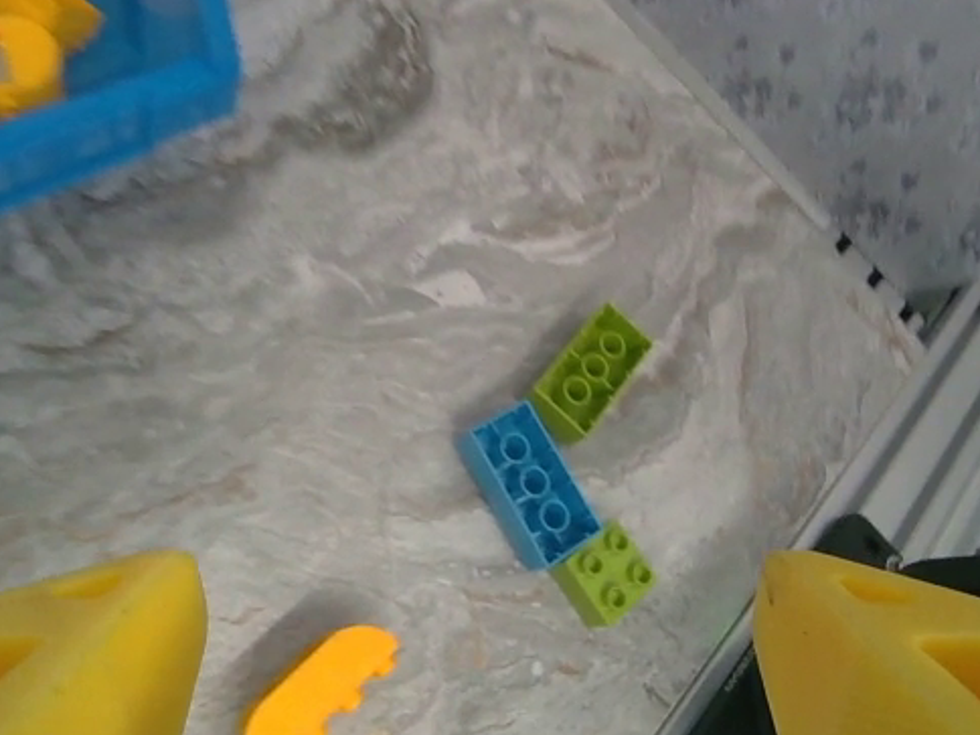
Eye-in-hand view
From the wrist cam's viewpoint, getting the tool on the small orange arched plastic brick at (x=318, y=731) means going down.
Along where the gripper points, the separation between its tips and the small orange arched plastic brick at (x=318, y=731) is 4.1 inches.
The camera is separated from the blue rectangular brick at (x=533, y=484) by 13.4 inches.
To grasp the blue rectangular brick at (x=533, y=484), the jaws have to slide right.
The sideways correction needed to align the end effector with the small orange arched plastic brick at (x=318, y=731) is 2.0 inches to the left.
